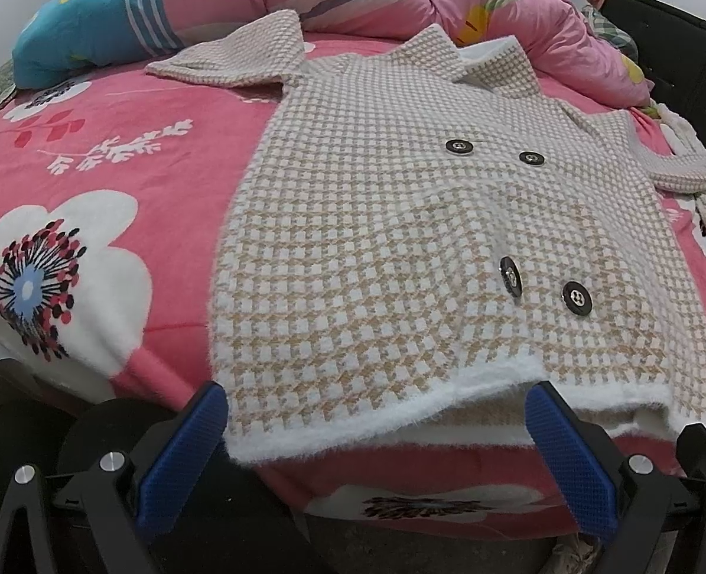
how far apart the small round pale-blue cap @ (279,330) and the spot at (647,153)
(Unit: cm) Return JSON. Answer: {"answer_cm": null}
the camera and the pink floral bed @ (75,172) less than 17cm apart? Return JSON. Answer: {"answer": false}
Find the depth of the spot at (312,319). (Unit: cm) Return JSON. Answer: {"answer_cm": 20.4}
